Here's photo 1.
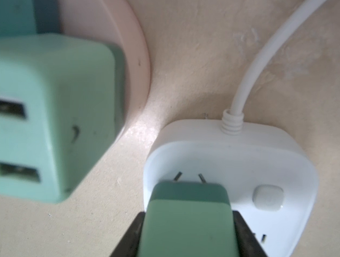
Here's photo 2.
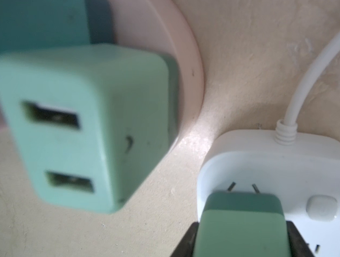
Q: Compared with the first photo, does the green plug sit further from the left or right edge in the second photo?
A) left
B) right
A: A) left
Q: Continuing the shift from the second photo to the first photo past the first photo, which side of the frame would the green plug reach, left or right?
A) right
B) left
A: B) left
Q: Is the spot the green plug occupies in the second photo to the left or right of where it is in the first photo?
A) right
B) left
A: A) right
